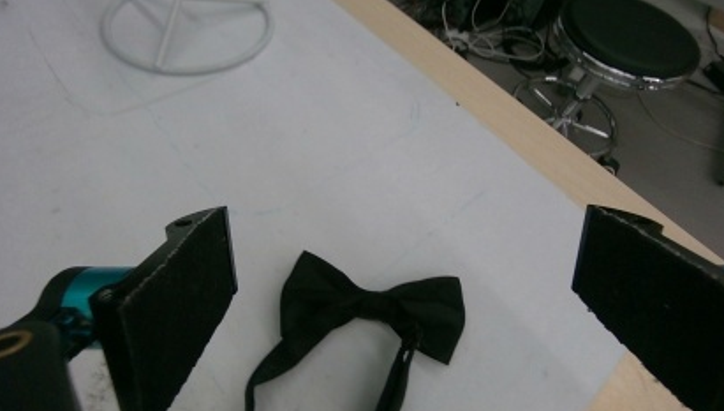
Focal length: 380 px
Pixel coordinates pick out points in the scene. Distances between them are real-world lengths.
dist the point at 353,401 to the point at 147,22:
13.4 inches
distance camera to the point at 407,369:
7.3 inches
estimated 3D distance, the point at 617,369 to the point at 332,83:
10.9 inches
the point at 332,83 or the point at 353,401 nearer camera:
the point at 353,401
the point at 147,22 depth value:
12.9 inches
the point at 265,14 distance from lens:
13.7 inches
